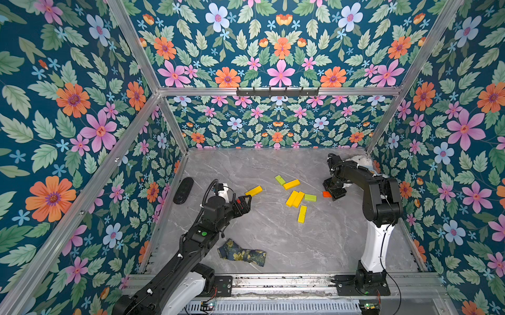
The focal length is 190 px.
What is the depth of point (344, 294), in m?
0.730
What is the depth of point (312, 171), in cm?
113.0
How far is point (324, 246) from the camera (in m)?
0.849
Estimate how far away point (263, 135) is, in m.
1.182
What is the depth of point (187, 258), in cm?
51.4
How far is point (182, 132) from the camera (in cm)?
117.2
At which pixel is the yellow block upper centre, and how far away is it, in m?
(295, 183), 1.056 m
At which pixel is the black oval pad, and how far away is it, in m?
(185, 184), 1.019 m
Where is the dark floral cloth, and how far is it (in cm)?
(230, 250), 80.7 cm
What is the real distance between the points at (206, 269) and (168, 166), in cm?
65.8
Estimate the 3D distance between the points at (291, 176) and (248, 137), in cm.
36.0
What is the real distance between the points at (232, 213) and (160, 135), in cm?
63.0
